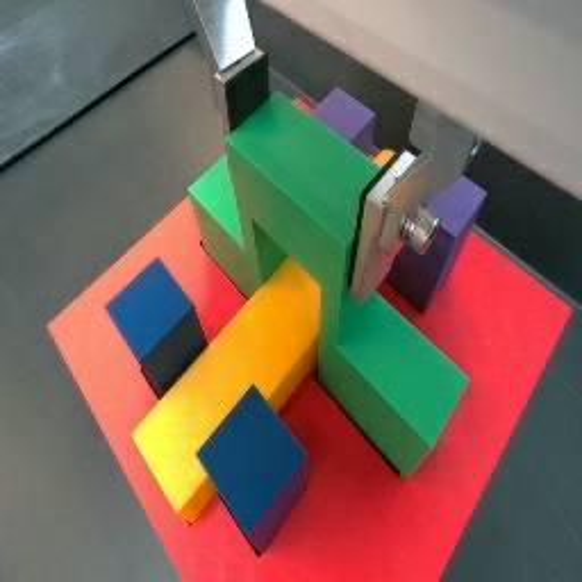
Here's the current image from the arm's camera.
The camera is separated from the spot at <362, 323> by 16.9 cm.
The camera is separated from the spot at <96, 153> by 36.3 cm.
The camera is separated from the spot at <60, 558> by 21.7 cm.
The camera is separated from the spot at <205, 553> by 16.8 cm.
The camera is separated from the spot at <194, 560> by 16.7 cm.
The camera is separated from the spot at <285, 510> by 15.5 cm.
